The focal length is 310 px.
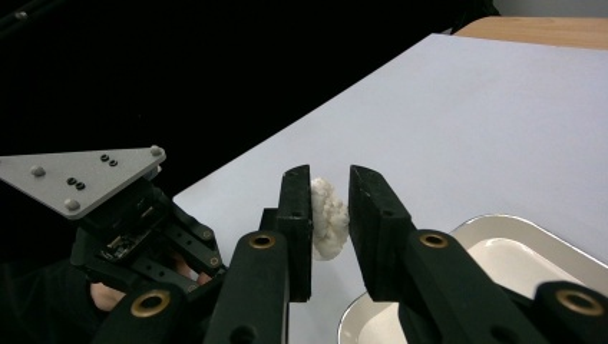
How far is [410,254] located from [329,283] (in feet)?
0.655

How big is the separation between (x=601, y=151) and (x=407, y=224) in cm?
25.7

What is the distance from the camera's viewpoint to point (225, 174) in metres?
0.475

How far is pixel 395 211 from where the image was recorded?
0.250 feet

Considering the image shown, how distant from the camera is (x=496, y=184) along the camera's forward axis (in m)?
0.253

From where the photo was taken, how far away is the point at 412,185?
0.294 meters

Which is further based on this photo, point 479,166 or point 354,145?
point 354,145

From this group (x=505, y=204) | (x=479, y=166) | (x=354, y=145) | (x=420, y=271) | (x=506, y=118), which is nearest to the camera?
(x=420, y=271)

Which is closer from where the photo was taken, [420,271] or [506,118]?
[420,271]

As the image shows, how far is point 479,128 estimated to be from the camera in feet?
1.014

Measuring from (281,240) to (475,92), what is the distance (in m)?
0.367

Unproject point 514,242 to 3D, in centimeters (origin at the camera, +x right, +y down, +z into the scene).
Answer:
(14.3, 4.8, 21.0)

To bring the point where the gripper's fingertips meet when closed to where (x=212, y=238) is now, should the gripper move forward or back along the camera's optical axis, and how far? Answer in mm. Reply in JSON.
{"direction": "forward", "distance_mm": 109}

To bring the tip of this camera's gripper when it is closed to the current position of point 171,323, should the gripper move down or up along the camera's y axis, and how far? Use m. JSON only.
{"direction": "down", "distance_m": 0.018}

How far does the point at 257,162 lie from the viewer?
1.515 ft

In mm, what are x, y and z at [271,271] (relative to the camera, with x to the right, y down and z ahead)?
(-6, 19, 60)

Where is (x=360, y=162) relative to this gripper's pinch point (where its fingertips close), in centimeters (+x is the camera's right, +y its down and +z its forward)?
(5.6, -1.7, 24.1)

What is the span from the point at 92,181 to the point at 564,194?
30.1 cm

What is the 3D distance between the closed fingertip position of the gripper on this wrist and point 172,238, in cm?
13.5

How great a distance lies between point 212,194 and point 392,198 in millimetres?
397

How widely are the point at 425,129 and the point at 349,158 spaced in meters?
0.090

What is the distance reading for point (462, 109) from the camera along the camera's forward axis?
0.344m

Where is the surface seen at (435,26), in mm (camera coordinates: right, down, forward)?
(507, -559, 1192)

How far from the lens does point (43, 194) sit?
0.149 metres

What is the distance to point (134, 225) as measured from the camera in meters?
0.189

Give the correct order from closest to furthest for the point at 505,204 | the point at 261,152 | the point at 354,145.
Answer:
the point at 505,204 < the point at 354,145 < the point at 261,152

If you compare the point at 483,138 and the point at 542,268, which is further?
the point at 483,138
